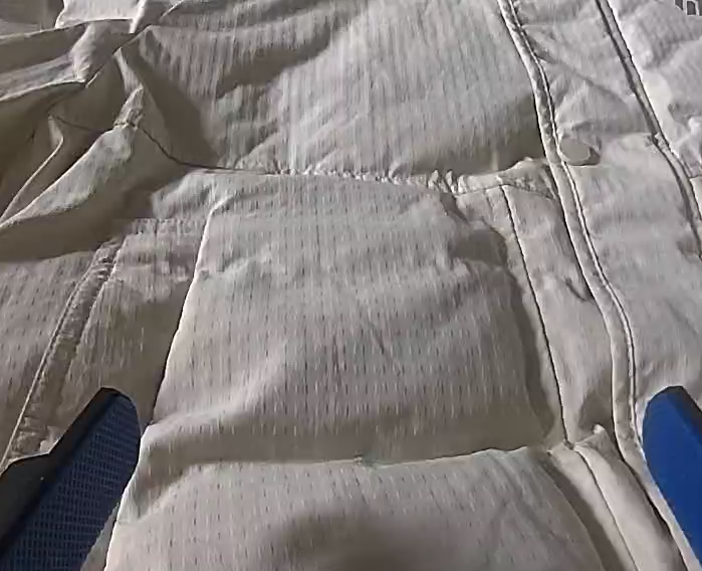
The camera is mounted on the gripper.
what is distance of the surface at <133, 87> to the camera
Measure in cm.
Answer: Roughly 24.6 centimeters.
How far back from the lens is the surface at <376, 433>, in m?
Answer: Roughly 0.161 meters.
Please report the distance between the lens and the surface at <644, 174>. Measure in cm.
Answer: 23.3 centimeters, roughly.
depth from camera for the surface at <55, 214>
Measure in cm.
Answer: Approximately 19.9 centimeters.
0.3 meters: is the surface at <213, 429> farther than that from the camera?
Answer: no
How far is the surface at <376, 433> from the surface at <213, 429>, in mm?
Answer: Somewhere around 43 millimeters.
